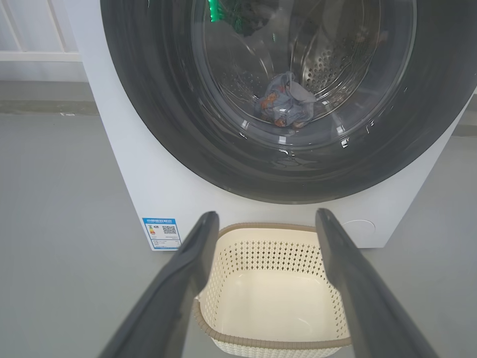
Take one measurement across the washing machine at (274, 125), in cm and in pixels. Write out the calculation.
Physical size ≈ 50.8 cm
Opposite edges: (104, 125), (455, 125)
Apparent size = 455 - 104 = 351 px
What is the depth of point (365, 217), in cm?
52.3
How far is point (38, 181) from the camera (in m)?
0.683
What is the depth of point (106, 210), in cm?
64.4
